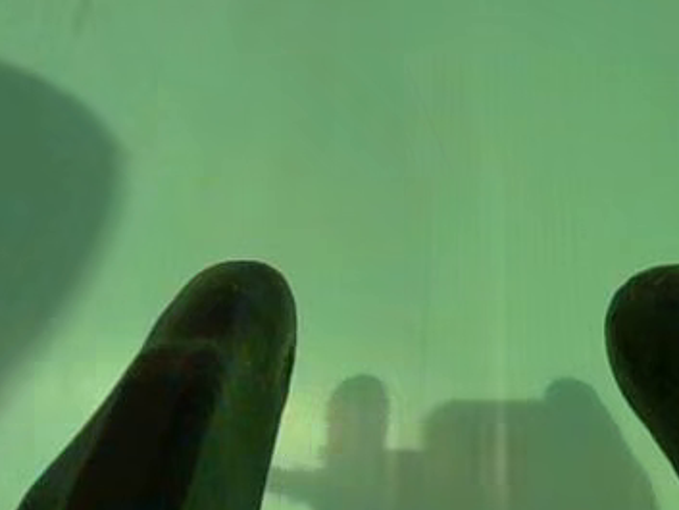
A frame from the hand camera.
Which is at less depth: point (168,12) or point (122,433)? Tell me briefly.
Closer: point (122,433)
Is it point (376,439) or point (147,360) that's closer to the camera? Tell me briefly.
Going with point (147,360).
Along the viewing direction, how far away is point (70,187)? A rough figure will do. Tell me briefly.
235 mm or so.
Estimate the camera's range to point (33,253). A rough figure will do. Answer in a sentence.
It's roughly 225 mm from the lens.
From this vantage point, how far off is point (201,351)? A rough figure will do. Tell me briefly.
Depth: 77 mm.
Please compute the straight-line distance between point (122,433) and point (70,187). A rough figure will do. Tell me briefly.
About 182 mm.
